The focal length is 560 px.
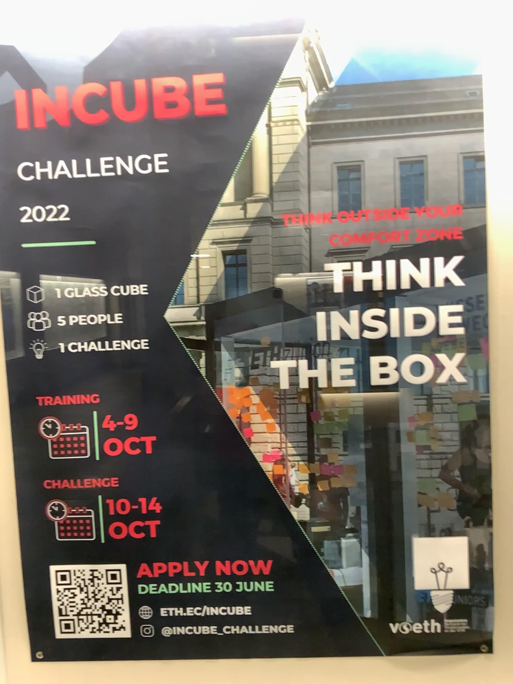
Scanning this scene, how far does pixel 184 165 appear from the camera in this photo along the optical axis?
97cm

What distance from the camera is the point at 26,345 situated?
1007 millimetres

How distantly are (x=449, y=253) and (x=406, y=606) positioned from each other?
0.63 metres

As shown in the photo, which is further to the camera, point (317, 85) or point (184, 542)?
point (184, 542)

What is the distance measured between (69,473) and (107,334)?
26 centimetres

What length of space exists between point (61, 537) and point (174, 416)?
306mm

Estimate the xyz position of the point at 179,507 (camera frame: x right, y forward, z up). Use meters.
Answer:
(-0.14, 1.02, -0.31)

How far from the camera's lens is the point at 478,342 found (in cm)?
97

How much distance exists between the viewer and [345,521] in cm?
100

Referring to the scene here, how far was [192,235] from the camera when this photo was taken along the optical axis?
0.98 metres

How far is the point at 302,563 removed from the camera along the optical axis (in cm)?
101

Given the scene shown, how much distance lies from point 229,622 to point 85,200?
80 centimetres

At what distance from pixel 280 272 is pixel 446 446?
42 cm

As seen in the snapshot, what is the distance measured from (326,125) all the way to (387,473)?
0.61m

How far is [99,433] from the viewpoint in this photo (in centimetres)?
101

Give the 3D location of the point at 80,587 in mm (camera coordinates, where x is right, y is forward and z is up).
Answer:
(-322, 1036, -465)

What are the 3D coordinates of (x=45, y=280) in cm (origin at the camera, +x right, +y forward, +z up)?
(-37, 100, 10)

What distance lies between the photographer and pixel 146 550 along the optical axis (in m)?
1.02

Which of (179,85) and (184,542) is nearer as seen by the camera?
(179,85)

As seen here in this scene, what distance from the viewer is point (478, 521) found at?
987mm
